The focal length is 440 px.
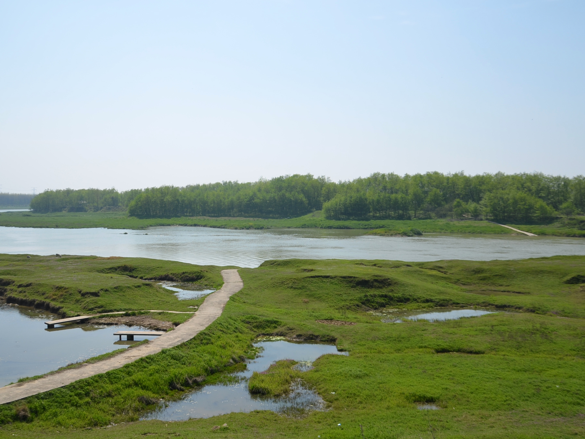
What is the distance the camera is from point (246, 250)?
239 feet

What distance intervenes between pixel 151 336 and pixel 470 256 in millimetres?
53066

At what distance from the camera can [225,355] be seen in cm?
2115

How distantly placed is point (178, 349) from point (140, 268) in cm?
2799

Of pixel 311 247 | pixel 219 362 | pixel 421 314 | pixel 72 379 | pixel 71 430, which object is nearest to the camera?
pixel 71 430

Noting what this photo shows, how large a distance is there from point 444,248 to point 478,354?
59.3 m

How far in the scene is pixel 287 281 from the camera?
122ft

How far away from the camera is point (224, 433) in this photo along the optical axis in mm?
13336

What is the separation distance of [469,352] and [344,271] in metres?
18.0

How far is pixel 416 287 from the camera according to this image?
3632 centimetres

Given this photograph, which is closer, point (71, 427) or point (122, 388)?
point (71, 427)

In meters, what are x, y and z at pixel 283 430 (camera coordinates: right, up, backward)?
(-0.30, -6.69, -13.94)

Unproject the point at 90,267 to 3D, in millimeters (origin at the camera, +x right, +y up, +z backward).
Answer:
(-21491, -5100, -45163)

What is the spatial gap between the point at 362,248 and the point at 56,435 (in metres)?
67.8

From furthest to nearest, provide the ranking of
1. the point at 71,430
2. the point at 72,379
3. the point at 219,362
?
1. the point at 219,362
2. the point at 72,379
3. the point at 71,430

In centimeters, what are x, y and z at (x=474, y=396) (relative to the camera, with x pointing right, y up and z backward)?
(657, -643, -1644)

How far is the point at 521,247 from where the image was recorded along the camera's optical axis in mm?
80974

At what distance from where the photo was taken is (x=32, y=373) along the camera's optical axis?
19393 mm

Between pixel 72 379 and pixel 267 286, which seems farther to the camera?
pixel 267 286

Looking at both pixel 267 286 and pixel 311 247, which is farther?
pixel 311 247

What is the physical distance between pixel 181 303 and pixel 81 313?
6.82 metres

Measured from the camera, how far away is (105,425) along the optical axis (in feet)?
46.6

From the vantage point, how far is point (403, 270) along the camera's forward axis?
4415cm
